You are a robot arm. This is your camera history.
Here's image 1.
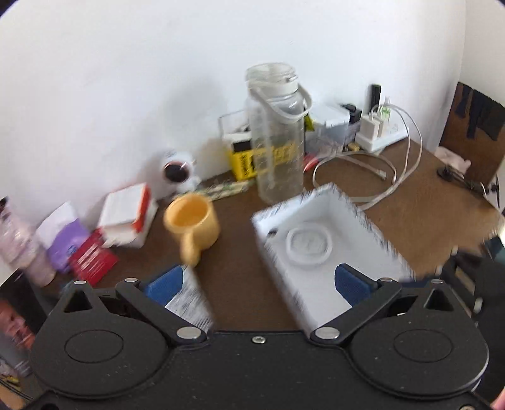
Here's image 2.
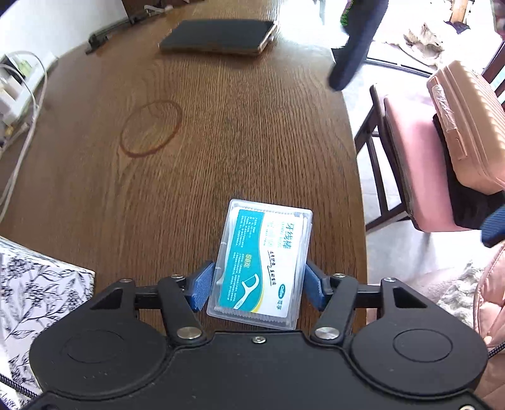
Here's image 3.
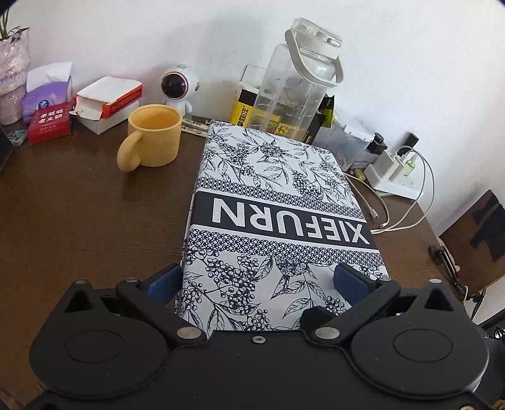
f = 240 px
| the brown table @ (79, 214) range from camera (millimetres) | 254 |
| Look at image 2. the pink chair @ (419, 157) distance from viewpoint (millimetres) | 425 |
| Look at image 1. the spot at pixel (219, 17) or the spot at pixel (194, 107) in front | spot at pixel (219, 17) |
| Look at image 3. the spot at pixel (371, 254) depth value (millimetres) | 163 |
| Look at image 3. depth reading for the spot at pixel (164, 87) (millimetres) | 398 |
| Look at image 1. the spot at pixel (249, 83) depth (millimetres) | 333 |
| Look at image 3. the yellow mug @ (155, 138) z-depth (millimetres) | 317 |
